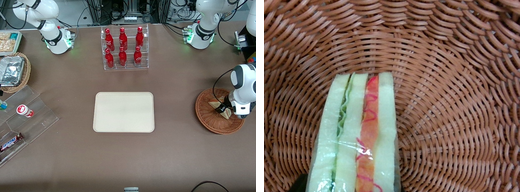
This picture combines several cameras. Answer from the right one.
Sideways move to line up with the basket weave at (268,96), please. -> Taken left-right from the claw, the basket weave at (268,96) is located 0.078 m to the left.
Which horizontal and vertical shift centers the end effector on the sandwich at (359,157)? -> Lining up the fingers on the sandwich at (359,157) means moving them 0.008 m to the right and 0.037 m up.
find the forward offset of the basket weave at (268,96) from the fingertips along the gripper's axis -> The remaining forward travel before the fingers are even with the basket weave at (268,96) is 0.031 m.
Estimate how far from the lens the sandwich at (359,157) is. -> Along the camera's viewing axis, the sandwich at (359,157) is 0.117 m out.
